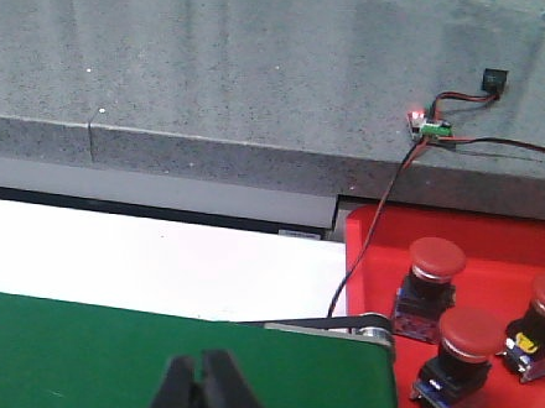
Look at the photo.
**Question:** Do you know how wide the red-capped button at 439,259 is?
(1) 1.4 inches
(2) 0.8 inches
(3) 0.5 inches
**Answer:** 1

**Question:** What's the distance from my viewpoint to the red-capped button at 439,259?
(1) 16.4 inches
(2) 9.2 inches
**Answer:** 1

